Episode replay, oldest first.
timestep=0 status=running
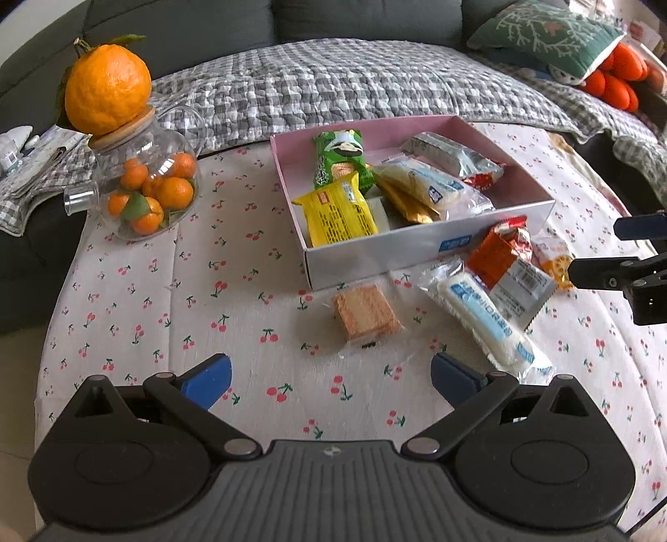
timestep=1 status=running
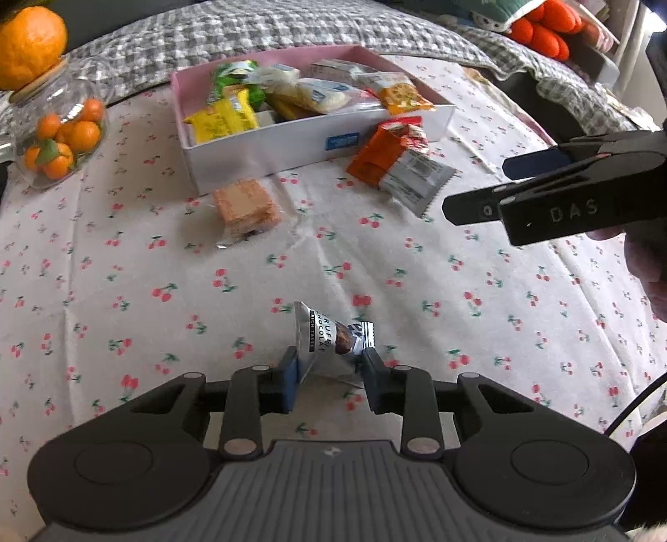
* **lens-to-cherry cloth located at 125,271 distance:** 0.188 m
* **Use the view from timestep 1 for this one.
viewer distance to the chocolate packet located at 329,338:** 0.138 m
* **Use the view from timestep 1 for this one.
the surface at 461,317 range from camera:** 0.183 m
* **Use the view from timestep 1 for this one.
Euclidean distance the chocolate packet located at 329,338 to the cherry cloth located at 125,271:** 0.159 m
